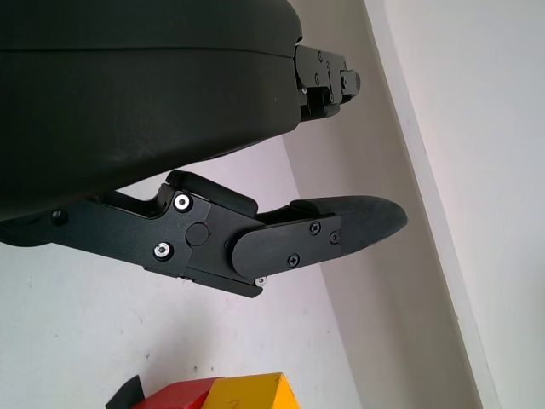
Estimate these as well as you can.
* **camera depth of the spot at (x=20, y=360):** 13 centimetres
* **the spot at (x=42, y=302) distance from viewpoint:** 14 centimetres
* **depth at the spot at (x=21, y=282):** 13 centimetres
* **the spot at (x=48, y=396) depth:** 13 centimetres
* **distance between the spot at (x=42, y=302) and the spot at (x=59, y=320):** 1 centimetre
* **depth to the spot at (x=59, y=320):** 14 centimetres
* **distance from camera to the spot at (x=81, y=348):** 14 centimetres
